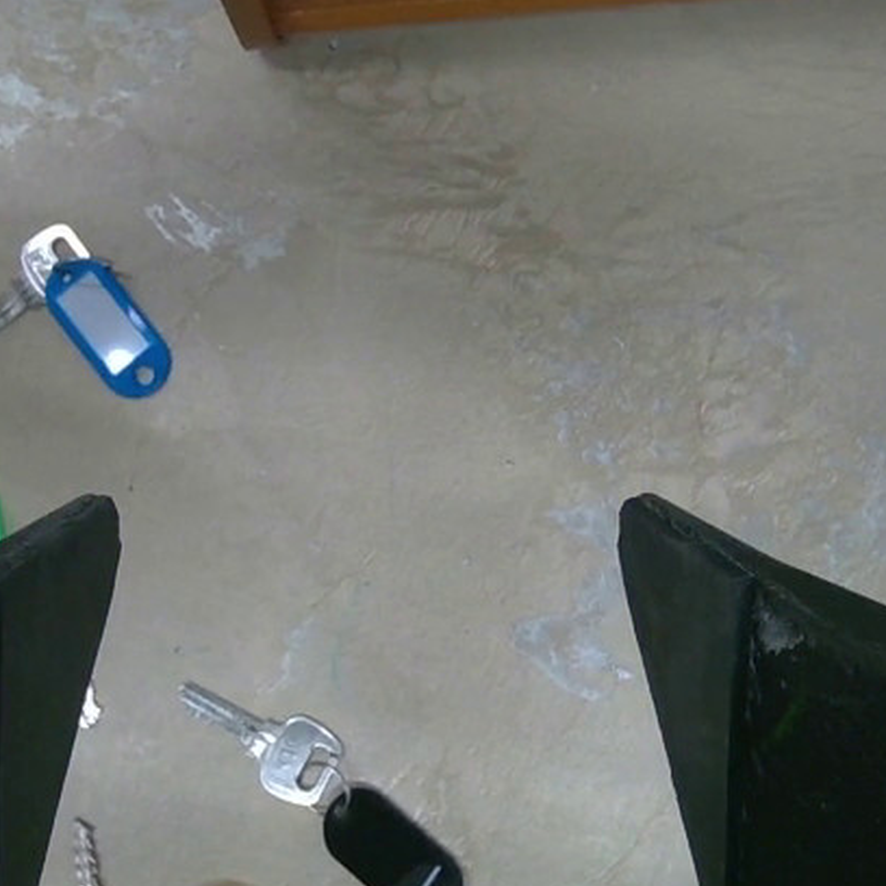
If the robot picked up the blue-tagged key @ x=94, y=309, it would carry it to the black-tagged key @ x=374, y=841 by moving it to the right in the frame.
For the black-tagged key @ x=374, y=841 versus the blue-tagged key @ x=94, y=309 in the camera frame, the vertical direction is down.
